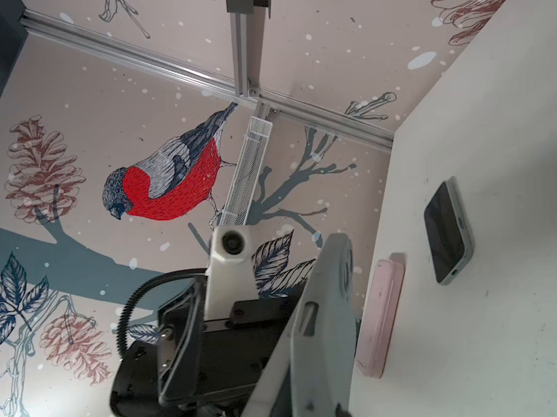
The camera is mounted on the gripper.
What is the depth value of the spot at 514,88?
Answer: 42.3 centimetres
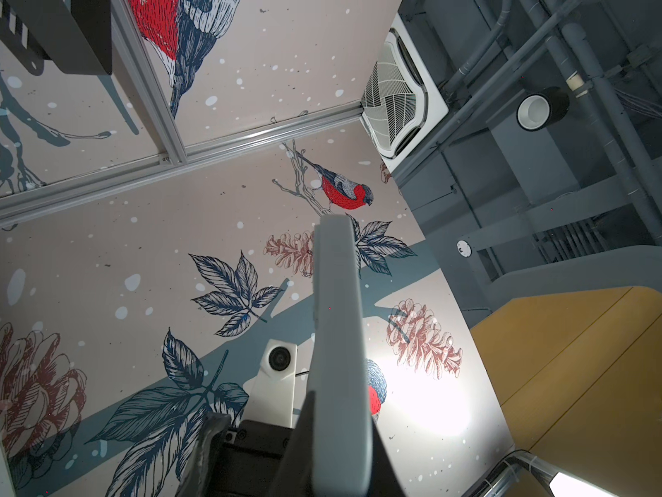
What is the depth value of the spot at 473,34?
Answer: 185.1 centimetres
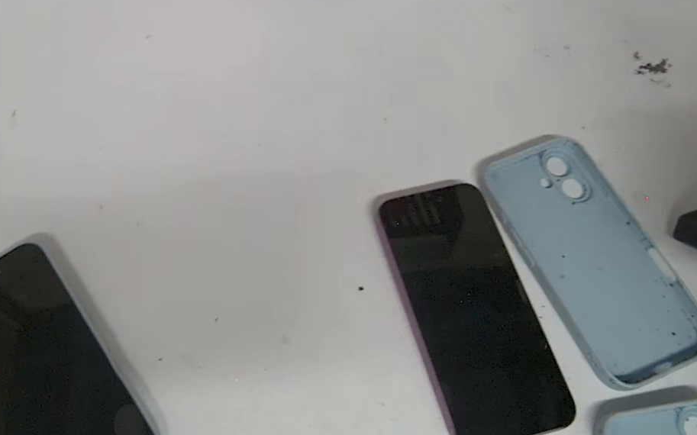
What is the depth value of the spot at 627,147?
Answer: 41.4 centimetres
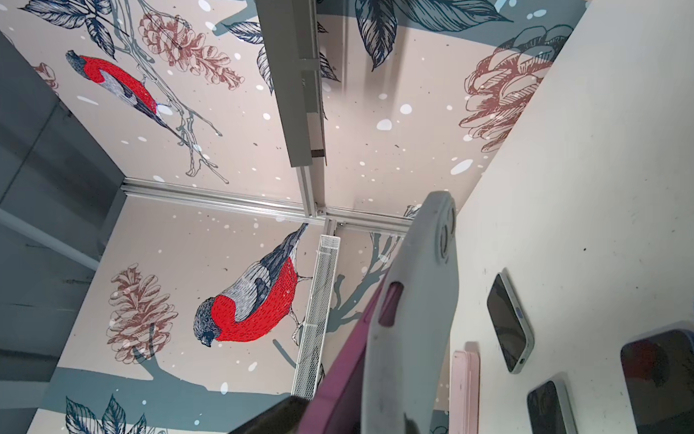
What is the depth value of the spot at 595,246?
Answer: 34.0 centimetres
